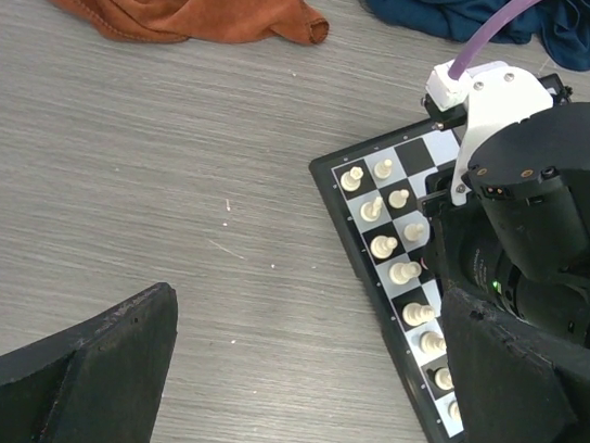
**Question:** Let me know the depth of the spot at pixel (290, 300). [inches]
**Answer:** around 16.2 in

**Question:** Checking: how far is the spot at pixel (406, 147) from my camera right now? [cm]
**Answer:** around 44.0 cm

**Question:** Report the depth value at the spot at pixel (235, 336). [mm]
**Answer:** around 399 mm

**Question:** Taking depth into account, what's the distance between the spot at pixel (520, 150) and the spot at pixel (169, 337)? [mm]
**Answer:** around 148 mm

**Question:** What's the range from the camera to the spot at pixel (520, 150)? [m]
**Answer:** around 0.184 m

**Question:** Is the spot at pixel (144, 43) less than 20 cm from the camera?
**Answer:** no

